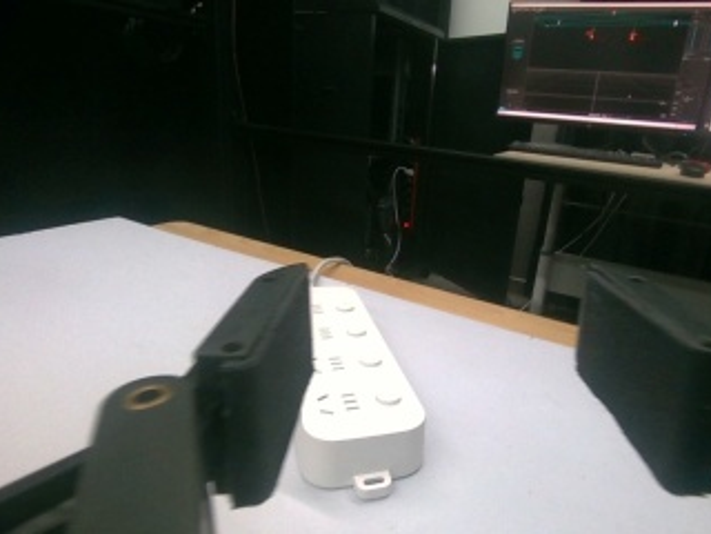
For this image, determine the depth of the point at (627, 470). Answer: Approximately 0.9 ft
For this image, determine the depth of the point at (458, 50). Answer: Approximately 6.8 ft
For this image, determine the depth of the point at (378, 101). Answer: Approximately 5.8 ft
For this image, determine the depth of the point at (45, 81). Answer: Approximately 3.9 ft
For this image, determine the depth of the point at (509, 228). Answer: Approximately 6.6 ft
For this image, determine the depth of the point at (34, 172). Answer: Approximately 3.9 ft
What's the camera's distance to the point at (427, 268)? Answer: Approximately 7.8 ft
